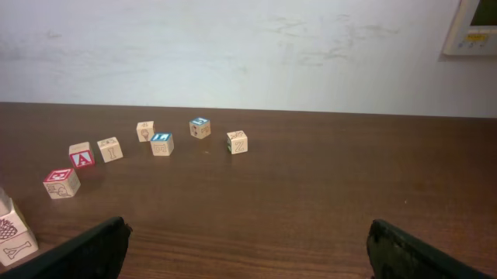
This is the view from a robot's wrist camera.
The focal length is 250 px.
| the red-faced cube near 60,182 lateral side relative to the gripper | left |
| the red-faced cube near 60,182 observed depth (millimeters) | 344 |
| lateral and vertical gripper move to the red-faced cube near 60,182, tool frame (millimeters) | left by 257, down by 127 |
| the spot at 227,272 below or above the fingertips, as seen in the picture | below |
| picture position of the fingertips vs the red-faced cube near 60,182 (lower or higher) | lower |
